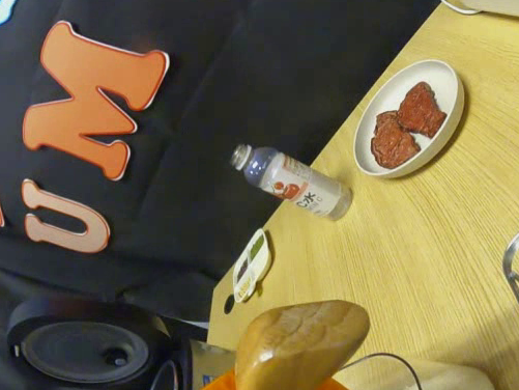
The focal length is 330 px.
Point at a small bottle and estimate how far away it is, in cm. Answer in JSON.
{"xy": [276, 171], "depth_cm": 45.4}
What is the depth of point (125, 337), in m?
0.40
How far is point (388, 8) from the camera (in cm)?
48.4
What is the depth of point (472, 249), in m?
0.26
